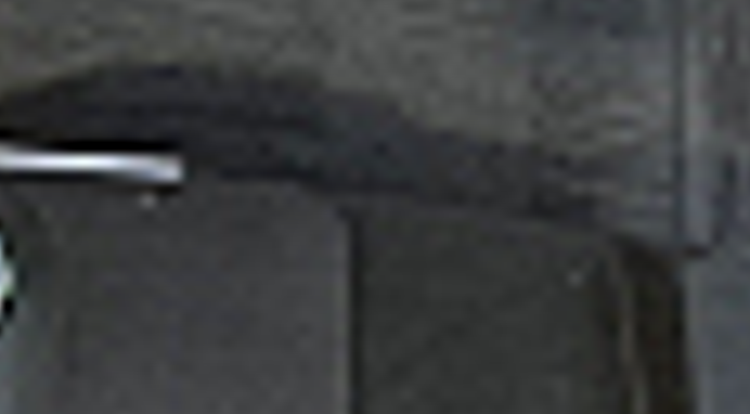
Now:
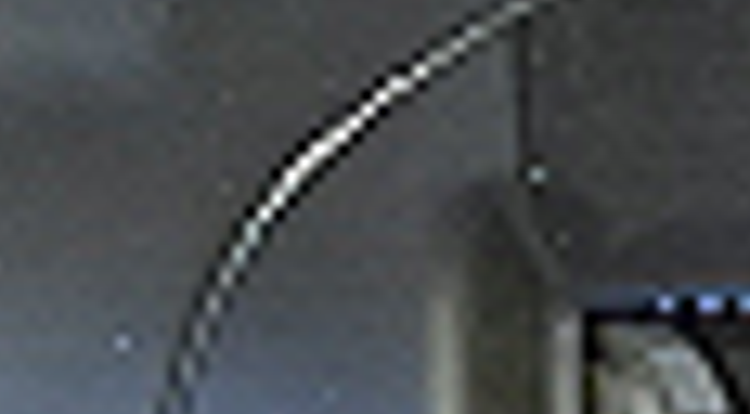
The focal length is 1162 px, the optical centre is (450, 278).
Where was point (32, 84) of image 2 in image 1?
out of view
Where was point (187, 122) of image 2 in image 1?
out of view
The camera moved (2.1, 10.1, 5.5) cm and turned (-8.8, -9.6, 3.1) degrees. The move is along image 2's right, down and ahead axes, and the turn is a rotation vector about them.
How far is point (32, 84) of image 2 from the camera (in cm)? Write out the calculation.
In image 1: out of view, so can't triangulate
Estimated depth ≈ 38.8 cm
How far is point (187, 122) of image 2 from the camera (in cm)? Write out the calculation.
In image 1: out of view, so can't triangulate
Estimated depth ≈ 40.3 cm
